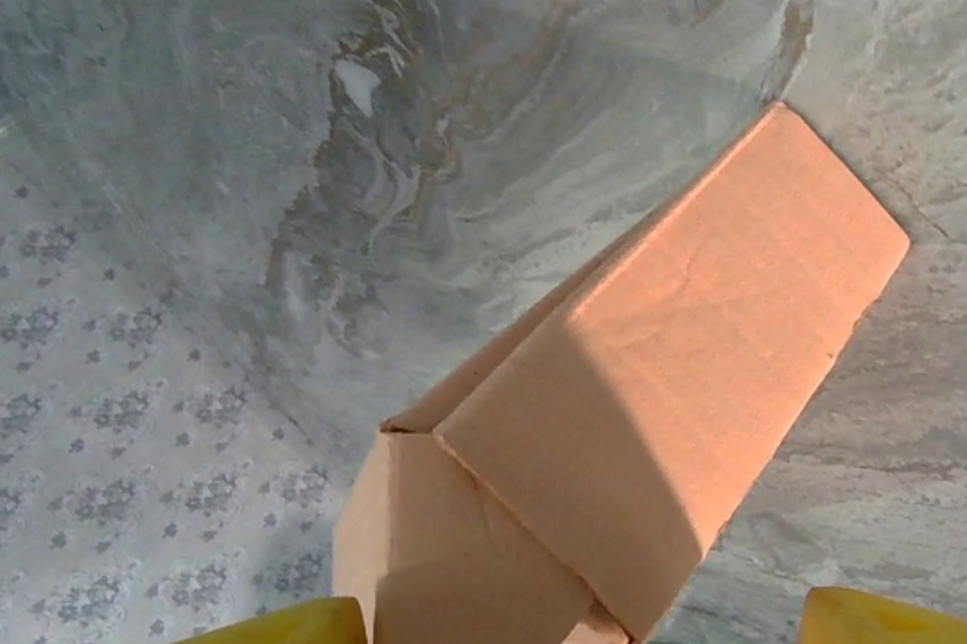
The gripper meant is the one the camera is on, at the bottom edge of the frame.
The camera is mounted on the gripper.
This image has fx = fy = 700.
**Question:** Is the cardboard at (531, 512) within a radius of 30 mm around the gripper fingertips? Return a boolean.
**Answer:** True

